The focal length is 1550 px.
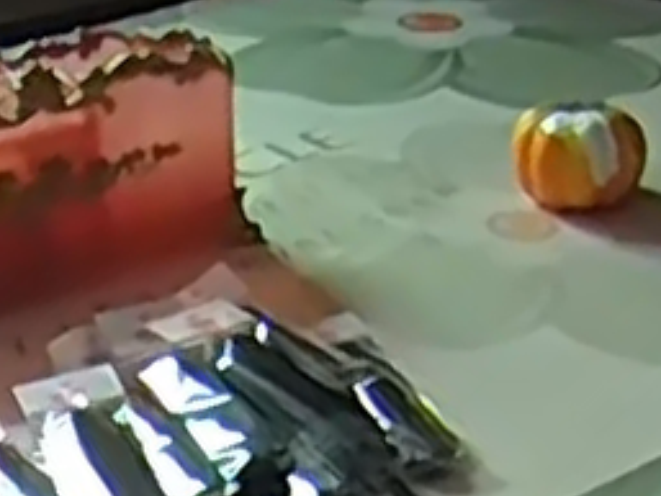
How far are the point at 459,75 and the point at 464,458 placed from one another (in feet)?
1.760

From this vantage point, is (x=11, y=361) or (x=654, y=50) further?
(x=654, y=50)

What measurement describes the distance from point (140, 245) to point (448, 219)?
190 millimetres

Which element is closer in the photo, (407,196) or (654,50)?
(407,196)

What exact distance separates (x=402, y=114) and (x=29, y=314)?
376mm

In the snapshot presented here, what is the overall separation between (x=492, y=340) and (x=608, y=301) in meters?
0.078

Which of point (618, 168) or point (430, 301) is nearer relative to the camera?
point (430, 301)

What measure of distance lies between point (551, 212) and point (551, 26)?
1.274ft

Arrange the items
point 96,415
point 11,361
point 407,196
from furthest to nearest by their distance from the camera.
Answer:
point 407,196, point 11,361, point 96,415

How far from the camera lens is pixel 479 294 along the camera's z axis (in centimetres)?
86.9

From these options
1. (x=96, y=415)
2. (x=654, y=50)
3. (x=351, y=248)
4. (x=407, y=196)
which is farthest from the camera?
(x=654, y=50)

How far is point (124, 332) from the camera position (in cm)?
77.2

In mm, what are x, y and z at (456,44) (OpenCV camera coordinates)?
(100, -163, 1262)

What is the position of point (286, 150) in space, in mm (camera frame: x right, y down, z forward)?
(-30, -67, 1070)

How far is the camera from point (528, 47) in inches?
50.15

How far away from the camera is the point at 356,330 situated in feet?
2.694

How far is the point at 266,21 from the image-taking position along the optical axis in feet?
4.403

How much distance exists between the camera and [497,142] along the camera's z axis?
3.409ft

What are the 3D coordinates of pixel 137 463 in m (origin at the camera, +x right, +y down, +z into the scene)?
(-0.086, 0.096, 0.681)

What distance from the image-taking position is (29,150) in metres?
0.841

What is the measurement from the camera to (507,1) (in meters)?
1.352

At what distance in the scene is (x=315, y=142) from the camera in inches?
42.58

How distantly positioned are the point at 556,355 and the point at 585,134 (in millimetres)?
182
